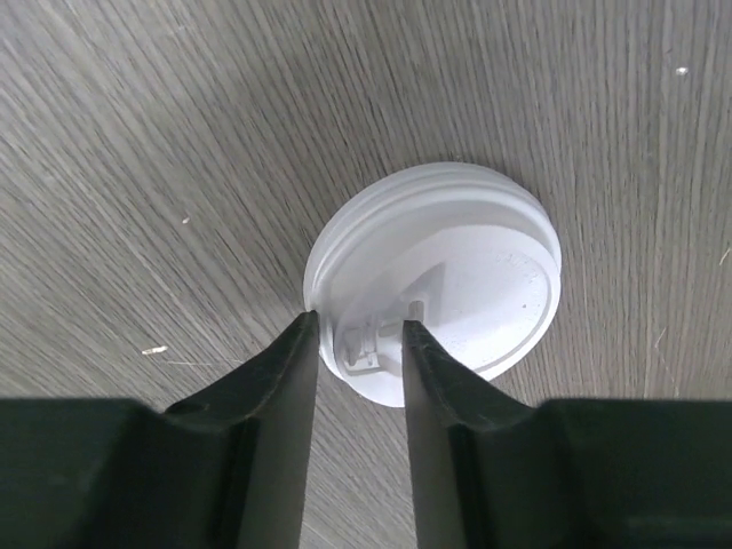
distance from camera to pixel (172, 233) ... 133 mm
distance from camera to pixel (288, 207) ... 136 mm
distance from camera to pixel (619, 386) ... 234 mm
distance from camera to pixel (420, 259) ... 126 mm
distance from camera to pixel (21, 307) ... 137 mm
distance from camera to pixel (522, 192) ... 141 mm
